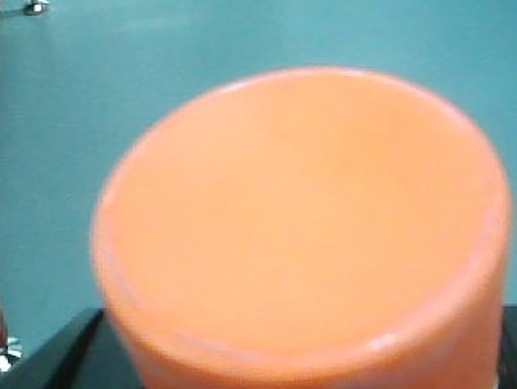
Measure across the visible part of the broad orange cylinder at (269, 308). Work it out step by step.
Real size ~ 4.1 cm
Endpoints: (105, 308), (501, 308)
Size in pixels = 501 - 105 = 396 px
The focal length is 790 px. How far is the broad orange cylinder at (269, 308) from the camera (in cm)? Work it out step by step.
Distance = focal length * real size / size in pixels = 790 * 4.1 / 396 = 8.2 cm
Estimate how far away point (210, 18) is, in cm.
253.8
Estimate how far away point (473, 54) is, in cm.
233.9
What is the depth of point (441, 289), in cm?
7.6
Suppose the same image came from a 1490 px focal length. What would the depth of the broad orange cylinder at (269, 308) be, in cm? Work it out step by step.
Distance = focal length * real size / size in pixels = 1490 * 4.1 / 396 = 15.4 cm
